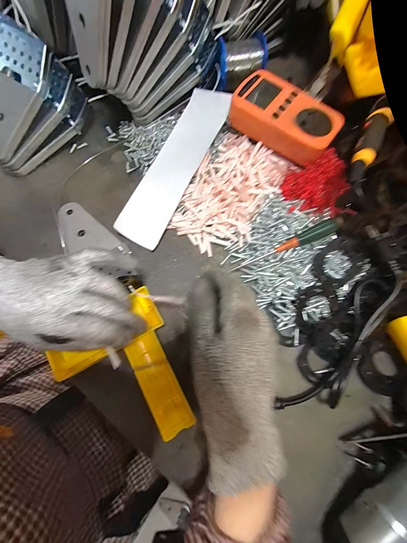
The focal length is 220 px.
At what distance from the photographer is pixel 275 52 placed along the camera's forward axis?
1.146 ft

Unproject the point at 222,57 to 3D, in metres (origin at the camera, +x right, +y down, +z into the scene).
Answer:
(0.025, -0.285, 0.290)

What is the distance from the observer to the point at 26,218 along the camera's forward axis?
0.923 feet

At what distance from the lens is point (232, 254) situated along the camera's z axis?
27.7 centimetres

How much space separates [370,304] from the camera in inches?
10.19

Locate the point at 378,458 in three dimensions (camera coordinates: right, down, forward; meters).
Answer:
(0.167, 0.178, 0.207)

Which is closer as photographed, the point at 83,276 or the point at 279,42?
the point at 83,276

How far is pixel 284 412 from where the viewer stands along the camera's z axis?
233 millimetres

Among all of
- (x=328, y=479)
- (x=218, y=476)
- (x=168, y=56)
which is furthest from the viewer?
(x=168, y=56)

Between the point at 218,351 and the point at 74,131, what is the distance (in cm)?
33.4

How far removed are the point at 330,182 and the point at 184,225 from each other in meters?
0.181

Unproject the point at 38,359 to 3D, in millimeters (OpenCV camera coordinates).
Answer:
(-288, 153, 380)

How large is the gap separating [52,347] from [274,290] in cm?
24.0

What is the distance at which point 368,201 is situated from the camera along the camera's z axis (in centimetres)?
25.8

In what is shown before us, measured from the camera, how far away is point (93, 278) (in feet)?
0.631

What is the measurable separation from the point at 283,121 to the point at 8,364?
0.527 metres

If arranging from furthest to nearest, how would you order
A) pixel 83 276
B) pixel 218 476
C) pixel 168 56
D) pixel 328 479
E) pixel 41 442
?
pixel 41 442
pixel 168 56
pixel 328 479
pixel 83 276
pixel 218 476

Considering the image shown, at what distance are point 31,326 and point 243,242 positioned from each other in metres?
0.228

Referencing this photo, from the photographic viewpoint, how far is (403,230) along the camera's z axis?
0.821 ft

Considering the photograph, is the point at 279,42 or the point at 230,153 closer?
the point at 230,153

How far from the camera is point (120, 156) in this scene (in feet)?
1.000

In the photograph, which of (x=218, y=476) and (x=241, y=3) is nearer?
(x=218, y=476)

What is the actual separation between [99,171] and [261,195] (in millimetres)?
223
